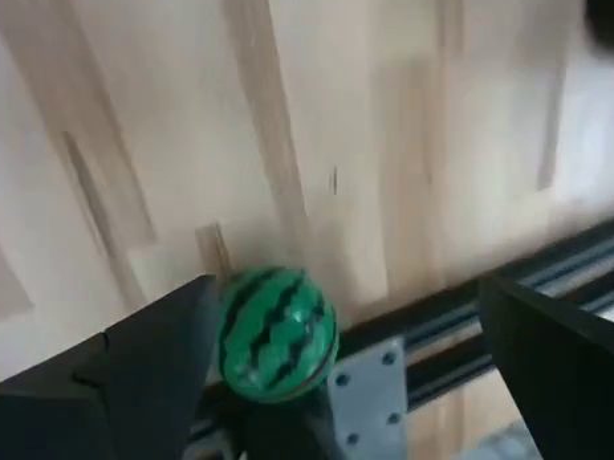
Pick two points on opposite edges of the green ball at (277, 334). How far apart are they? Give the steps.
Physical size ≈ 5.8 cm
Endpoints: (277, 268), (277, 401)
Size in the image = 401 - 268 = 133 px
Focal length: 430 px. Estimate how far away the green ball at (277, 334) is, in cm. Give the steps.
Depth = focal length × physical size / size in the image = 430 × 5.8 / 133 = 18.8 cm
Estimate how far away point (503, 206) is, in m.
0.281
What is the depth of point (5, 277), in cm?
18.0
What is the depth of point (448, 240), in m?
0.274
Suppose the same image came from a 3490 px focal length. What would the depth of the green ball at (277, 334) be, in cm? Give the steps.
Depth = focal length × physical size / size in the image = 3490 × 5.8 / 133 = 152.2 cm
